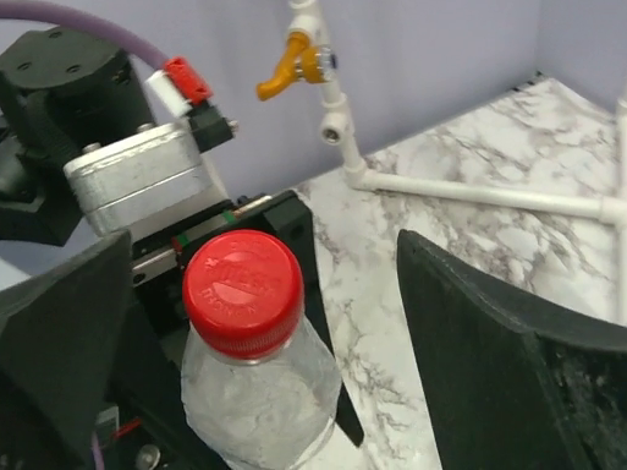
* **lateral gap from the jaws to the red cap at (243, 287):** Left 0.2 inches
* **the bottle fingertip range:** 1.6 inches
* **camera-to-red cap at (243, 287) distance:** 4.9 inches
